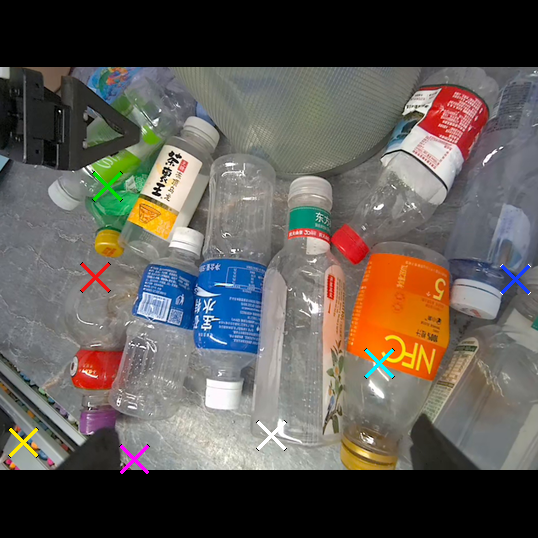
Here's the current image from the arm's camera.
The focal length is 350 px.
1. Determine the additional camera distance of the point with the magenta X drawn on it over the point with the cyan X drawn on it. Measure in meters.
0.099 m behind.
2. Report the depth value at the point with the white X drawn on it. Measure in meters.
Close to 0.251 m.
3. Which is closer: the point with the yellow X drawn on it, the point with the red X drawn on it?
Should be the point with the red X drawn on it.
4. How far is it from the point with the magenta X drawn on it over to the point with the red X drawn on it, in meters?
0.173 m or so.
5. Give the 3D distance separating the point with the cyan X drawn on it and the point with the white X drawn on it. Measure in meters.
It's about 0.090 m.
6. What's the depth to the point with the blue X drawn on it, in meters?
Depth: 0.247 m.
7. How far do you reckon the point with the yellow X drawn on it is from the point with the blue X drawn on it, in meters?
Approximately 0.509 m.
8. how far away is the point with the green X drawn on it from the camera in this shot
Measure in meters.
Around 0.368 m.
